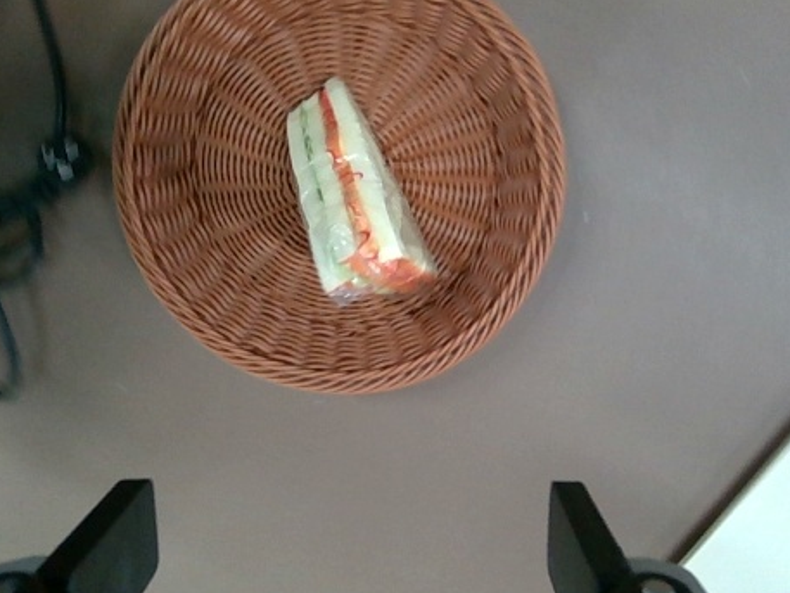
Q1. Hit the round reddish-brown basket near (197, 286) from its left side, as seen in the image: would it move toward the picture's middle?
A1. Yes.

Q2. Which way should the camera turn, right or left, for the round reddish-brown basket near (197, 286) to still be visible after whatever is at the centre of the current view has left the frame?
A2. Left.

